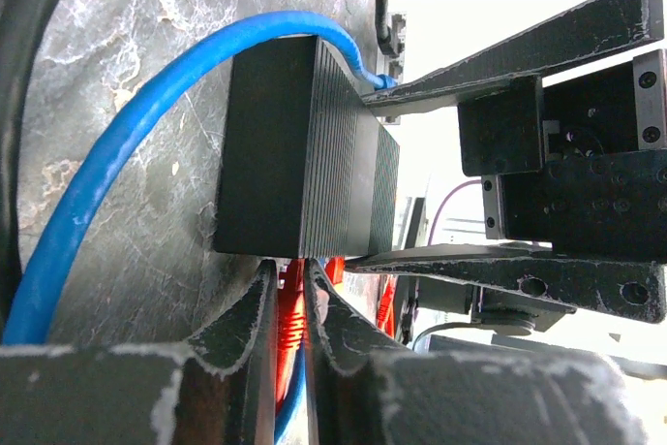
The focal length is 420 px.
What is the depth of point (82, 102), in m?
0.084
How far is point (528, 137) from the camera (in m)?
0.193
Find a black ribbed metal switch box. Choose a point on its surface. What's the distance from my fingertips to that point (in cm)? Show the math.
Where the fingertips would meet: pixel (290, 266), depth ≈ 14.9 cm
Black ribbed metal switch box: pixel (308, 180), depth ≈ 12.6 cm
Forward = object depth − fingertip depth = 12.6 − 14.9 = -2.3 cm
Right of the fingertips ≈ 0.6 cm
Down from the fingertips ≈ -2.8 cm
Straight-line distance = √(forward² + right² + down²) = √((-2.3)² + 0.6² + (-2.8)²) = 3.7 cm
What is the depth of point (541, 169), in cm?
19.0
